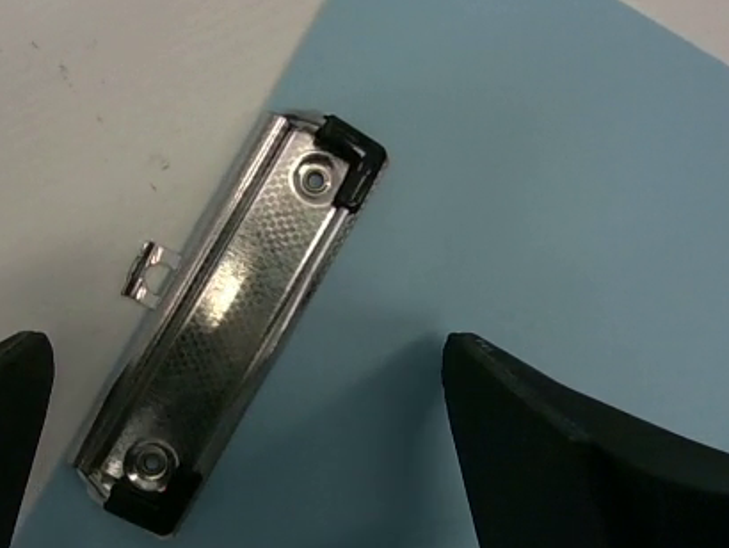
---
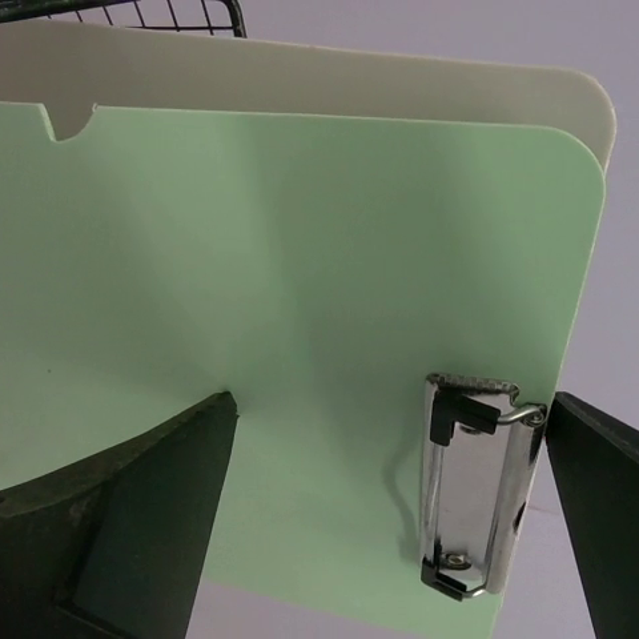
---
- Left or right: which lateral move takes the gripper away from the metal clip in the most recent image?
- Left
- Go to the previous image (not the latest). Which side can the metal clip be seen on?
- Left
